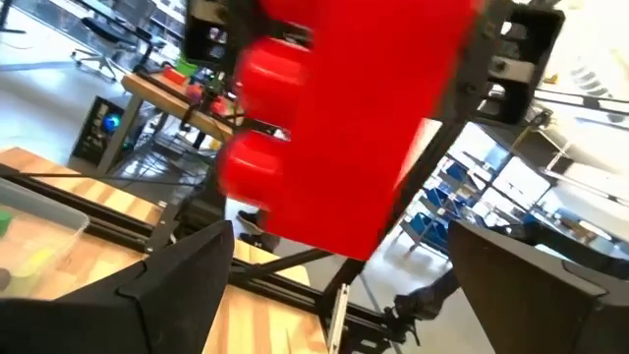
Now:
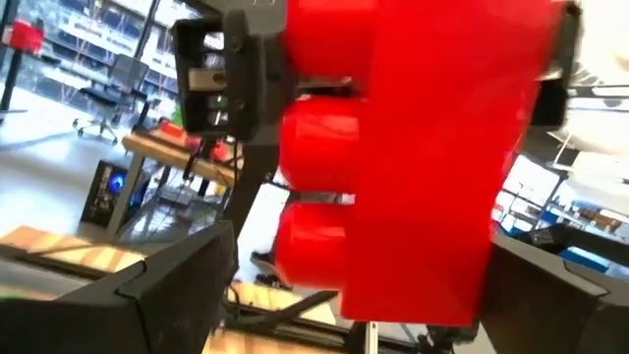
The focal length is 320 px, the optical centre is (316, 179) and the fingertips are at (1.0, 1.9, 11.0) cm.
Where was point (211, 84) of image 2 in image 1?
[214, 18]
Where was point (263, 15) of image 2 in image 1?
out of view
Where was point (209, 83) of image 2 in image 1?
[212, 16]
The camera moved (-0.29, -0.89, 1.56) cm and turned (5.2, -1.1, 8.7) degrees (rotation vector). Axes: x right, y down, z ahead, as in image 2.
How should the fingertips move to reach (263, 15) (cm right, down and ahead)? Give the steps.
Same point in image 1: out of view, so can't triangulate
Depth by eye ≈ 13.2 cm
Right of the camera = (x − centre x) × depth ÷ focal length = (263 − 316) × 13.2 ÷ 320 = -2.2 cm
Down from the camera = (y − centre y) × depth ÷ focal length = (15 − 179) × 13.2 ÷ 320 = -6.8 cm
Offset = (right, down, depth) − fingertips = (-2.2, -6.8, 13.2) − (1.0, 1.9, 11.0) = (-3.2, -8.7, 2.2) cm
Between the fingers? no
